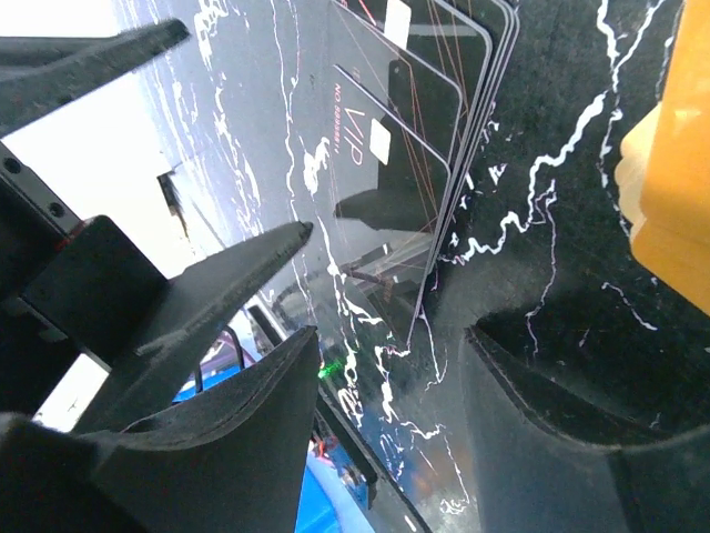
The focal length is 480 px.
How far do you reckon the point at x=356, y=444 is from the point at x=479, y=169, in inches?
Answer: Roughly 11.1 inches
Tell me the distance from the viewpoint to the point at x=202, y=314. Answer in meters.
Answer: Roughly 0.175 meters
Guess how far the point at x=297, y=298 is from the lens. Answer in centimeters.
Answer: Roughly 30.5 centimeters
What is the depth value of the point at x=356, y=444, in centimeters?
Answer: Roughly 35.0 centimeters
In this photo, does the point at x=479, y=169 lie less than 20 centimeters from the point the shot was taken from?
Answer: Yes
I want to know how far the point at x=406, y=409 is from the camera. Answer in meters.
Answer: Roughly 0.225 meters
